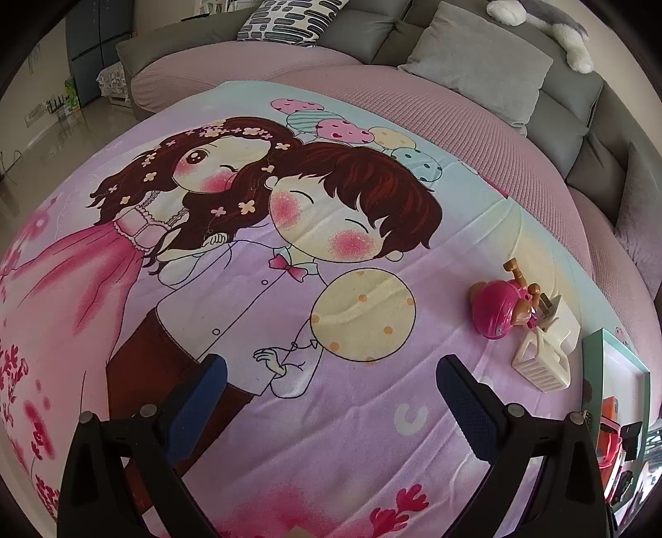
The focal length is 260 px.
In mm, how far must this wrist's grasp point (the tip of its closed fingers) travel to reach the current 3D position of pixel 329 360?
9

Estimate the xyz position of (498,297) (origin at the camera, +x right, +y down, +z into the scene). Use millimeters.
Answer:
(105, 8, 133)

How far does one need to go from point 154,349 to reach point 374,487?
14.5cm

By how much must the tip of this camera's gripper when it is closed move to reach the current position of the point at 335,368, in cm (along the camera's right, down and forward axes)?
(0.3, 1.1, 0.4)

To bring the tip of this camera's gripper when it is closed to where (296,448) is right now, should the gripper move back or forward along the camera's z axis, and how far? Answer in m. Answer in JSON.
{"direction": "back", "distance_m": 0.021}

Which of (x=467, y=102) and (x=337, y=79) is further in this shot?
(x=467, y=102)

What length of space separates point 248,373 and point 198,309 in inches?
1.91

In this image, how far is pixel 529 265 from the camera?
197mm

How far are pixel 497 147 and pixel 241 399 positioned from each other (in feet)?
1.70

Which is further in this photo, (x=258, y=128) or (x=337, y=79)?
(x=337, y=79)

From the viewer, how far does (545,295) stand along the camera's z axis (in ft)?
0.56

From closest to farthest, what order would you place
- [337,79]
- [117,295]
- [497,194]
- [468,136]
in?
[117,295], [497,194], [468,136], [337,79]

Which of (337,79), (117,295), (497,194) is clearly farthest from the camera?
(337,79)

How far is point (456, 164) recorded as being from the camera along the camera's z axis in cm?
25.7

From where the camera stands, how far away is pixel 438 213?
20.1 centimetres

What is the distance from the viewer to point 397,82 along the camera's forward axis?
0.41m

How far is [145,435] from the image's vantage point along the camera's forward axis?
0.05 m

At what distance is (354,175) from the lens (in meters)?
0.20

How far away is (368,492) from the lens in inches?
3.98

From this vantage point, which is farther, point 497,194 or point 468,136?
point 468,136

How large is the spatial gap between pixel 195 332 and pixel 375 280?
0.379ft

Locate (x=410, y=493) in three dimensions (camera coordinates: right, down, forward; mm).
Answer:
(46, 117, 102)

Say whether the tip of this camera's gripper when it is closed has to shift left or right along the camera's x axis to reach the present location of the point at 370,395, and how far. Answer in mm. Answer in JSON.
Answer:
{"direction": "right", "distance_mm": 23}

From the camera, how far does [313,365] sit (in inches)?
5.22

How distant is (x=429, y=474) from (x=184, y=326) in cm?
16.7

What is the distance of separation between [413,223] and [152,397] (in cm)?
21.5

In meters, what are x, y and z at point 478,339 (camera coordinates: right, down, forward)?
(0.104, 0.038, 0.154)
